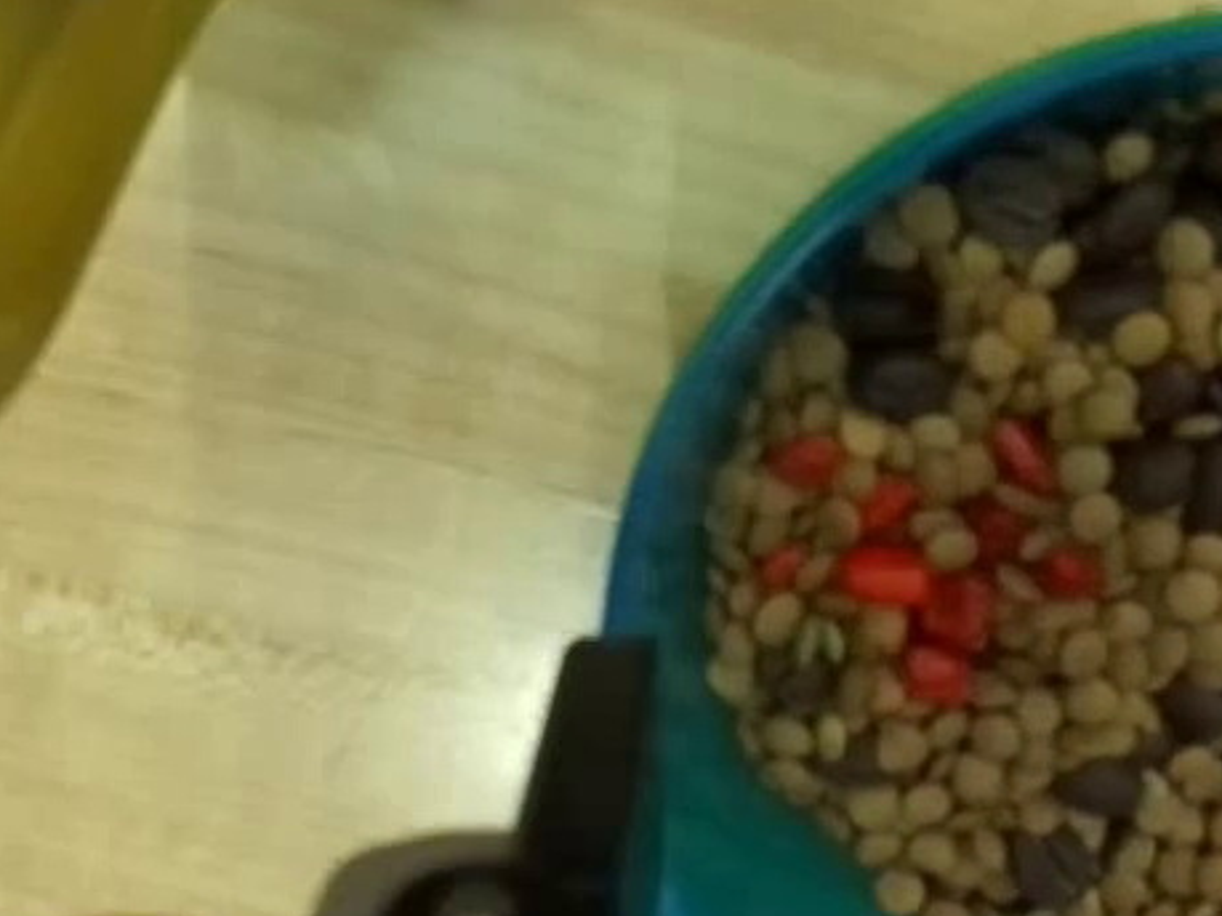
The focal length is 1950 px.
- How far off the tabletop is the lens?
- Approximately 8.4 inches.
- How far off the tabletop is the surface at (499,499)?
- Approximately 0.0 inches.
